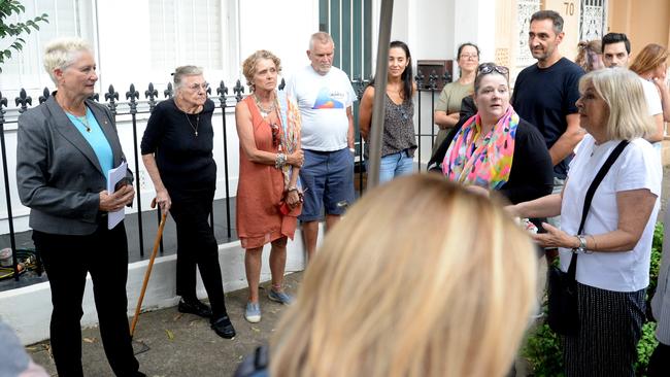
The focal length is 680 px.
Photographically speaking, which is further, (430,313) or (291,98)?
(291,98)

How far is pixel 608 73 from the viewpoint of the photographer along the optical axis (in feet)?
9.93

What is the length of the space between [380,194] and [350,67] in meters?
7.54

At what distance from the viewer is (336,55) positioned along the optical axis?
330 inches

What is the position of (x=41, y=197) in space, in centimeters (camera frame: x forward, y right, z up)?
(337, -146, -4)

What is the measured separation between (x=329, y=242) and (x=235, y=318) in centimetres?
409

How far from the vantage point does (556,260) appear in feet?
14.5

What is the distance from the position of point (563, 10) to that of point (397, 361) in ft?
32.0

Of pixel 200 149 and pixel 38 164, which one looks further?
pixel 200 149

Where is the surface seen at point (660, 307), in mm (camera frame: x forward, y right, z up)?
(2832, 1364, -499)

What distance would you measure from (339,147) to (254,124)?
0.92 m

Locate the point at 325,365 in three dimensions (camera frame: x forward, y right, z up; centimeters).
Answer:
(108, -2, -28)

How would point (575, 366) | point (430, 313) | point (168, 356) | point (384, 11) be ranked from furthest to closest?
point (168, 356) > point (575, 366) > point (384, 11) > point (430, 313)

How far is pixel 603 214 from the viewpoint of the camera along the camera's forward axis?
2982 millimetres

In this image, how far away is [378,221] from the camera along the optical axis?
1137mm

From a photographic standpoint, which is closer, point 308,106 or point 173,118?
point 173,118

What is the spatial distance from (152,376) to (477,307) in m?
3.55

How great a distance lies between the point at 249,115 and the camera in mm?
4848

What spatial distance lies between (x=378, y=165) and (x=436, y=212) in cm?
111

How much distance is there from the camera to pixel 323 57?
5512mm

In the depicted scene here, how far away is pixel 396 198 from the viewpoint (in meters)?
1.17

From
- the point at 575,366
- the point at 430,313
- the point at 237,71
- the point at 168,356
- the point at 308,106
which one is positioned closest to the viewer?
the point at 430,313

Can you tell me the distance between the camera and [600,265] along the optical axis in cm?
303
